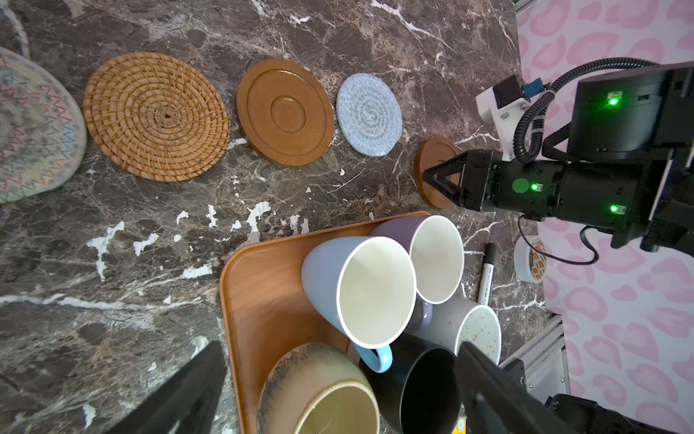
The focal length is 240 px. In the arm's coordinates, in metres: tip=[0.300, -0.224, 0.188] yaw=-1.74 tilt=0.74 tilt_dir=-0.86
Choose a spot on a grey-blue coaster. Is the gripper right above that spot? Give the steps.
Grey-blue coaster: at (369, 115)
Going straight down, the gripper lands at: (248, 283)
Offset right in the picture ≈ 0.149 m
Offset up in the picture ≈ 0.196 m
Picture right, in the arm's axes = (cos(yaw), sin(yaw)) = (cos(-1.74), sin(-1.74)) = (-0.168, -0.986)
Picture up, in the arm's axes = (-sin(yaw), cos(yaw)) = (0.986, -0.168)
Move = offset right × picture right + offset up × picture up = 0.149 × (-0.168, -0.986) + 0.196 × (0.986, -0.168) = (0.168, -0.180) m
New position = tip + move = (0.300, -0.224) + (0.168, -0.180) = (0.468, -0.404) m
Length of the move = √(0.168² + (-0.180)²) = 0.246 m
Lined up (within 0.02 m)? 0.246 ≥ 0.02, so no
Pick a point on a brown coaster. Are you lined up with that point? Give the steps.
Brown coaster: at (283, 103)
Going straight down, the gripper lands at: (248, 283)
Offset right in the picture ≈ 0.031 m
Offset up in the picture ≈ 0.182 m
Picture right, in the arm's axes = (cos(yaw), sin(yaw)) = (cos(-1.74), sin(-1.74)) = (-0.168, -0.986)
Picture up, in the arm's axes = (-sin(yaw), cos(yaw)) = (0.986, -0.168)
Move = offset right × picture right + offset up × picture up = 0.031 × (-0.168, -0.986) + 0.182 × (0.986, -0.168) = (0.174, -0.061) m
New position = tip + move = (0.300, -0.224) + (0.174, -0.061) = (0.474, -0.285) m
Length of the move = √(0.174² + (-0.061)²) = 0.184 m
Lined up (within 0.02 m)? 0.184 ≥ 0.02, so no
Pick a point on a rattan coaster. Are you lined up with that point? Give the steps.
Rattan coaster: at (155, 112)
Going straight down, the gripper lands at: (248, 283)
Offset right in the picture ≈ -0.082 m
Offset up in the picture ≈ 0.146 m
Picture right, in the arm's axes = (cos(yaw), sin(yaw)) = (cos(-1.74), sin(-1.74)) = (-0.168, -0.986)
Picture up, in the arm's axes = (-sin(yaw), cos(yaw)) = (0.986, -0.168)
Move = offset right × picture right + offset up × picture up = -0.082 × (-0.168, -0.986) + 0.146 × (0.986, -0.168) = (0.158, 0.056) m
New position = tip + move = (0.300, -0.224) + (0.158, 0.056) = (0.458, -0.168) m
Length of the move = √(0.158² + 0.056²) = 0.168 m
Lined up (within 0.02 m)? 0.168 ≥ 0.02, so no
